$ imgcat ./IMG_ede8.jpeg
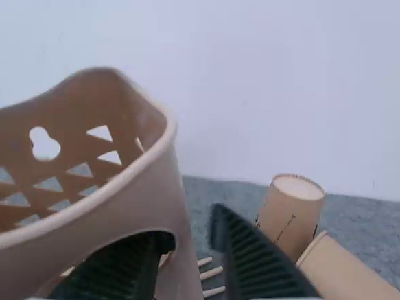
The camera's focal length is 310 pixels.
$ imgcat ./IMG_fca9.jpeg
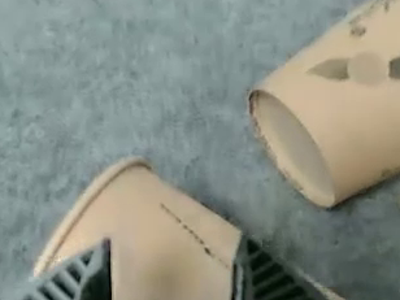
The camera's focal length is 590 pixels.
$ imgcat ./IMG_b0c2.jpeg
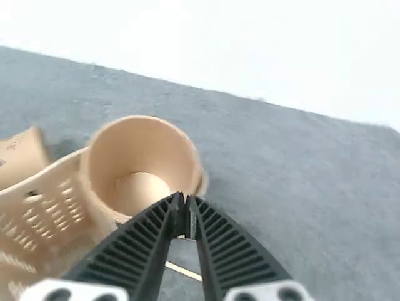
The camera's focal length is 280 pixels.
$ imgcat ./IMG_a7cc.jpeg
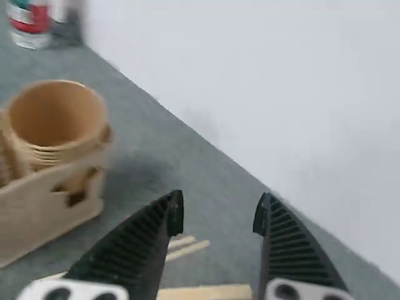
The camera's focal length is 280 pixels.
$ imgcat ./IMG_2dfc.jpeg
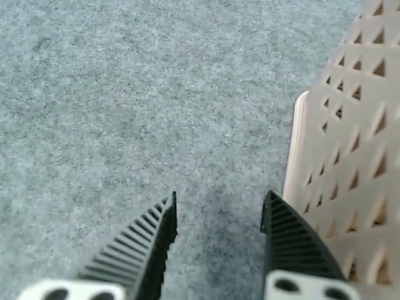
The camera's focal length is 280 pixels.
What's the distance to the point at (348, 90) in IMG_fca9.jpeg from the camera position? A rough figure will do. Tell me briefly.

Approximately 19 cm.

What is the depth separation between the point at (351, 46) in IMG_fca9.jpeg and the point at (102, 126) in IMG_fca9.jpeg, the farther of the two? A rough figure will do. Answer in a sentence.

It's 4 cm farther away.

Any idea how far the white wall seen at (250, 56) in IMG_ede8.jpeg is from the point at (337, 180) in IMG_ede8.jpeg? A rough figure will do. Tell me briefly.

Estimated: 26 cm.

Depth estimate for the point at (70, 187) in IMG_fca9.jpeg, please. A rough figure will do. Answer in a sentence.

That's 22 cm.

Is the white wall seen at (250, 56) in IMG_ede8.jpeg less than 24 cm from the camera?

no

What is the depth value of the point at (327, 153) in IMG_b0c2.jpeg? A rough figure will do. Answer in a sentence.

I'd say 48 cm.

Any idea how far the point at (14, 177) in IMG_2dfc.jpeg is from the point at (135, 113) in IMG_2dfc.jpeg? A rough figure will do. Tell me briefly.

Just about 8 cm.

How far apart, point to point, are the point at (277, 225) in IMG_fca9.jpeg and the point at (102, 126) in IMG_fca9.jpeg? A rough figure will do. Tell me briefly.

Roughly 8 cm.

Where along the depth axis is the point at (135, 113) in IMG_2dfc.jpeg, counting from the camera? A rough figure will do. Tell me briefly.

Approximately 18 cm.

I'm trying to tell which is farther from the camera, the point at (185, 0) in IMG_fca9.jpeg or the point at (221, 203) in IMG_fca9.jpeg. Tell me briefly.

Probably the point at (185, 0) in IMG_fca9.jpeg.

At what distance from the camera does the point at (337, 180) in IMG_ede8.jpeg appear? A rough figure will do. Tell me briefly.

Looks like 55 cm.

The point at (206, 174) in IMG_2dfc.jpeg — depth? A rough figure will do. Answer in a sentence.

That's 18 cm.

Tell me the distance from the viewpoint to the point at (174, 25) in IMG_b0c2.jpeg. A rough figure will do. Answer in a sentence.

Its depth is about 49 cm.

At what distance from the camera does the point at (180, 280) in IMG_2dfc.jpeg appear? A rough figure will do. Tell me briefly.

Somewhere near 16 cm.

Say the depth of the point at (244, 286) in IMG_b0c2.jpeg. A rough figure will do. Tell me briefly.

8 cm.

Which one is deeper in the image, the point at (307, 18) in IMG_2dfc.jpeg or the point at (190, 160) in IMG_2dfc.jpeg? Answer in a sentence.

The point at (307, 18) in IMG_2dfc.jpeg lies farther out.

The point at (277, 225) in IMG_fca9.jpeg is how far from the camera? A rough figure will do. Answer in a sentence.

The depth is 21 cm.

